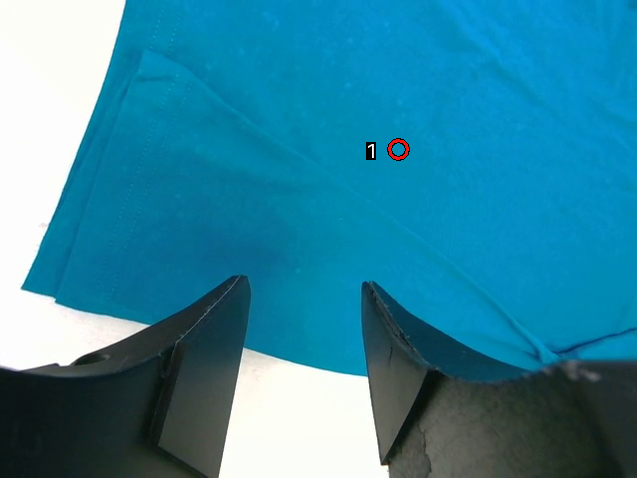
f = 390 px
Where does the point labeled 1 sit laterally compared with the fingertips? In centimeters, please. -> right: 5 cm
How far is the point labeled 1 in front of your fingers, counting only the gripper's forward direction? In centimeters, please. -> 12 cm
